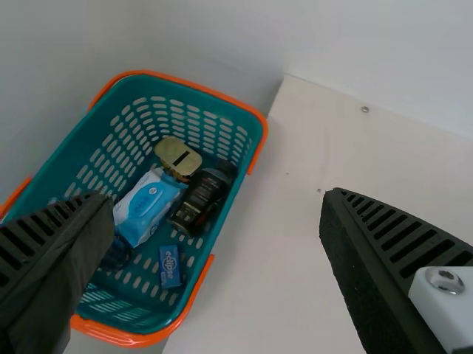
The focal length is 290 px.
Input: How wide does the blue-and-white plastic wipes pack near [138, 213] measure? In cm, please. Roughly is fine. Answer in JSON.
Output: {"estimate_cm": 8}
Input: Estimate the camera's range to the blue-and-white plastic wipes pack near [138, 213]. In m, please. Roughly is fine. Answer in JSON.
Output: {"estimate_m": 0.52}
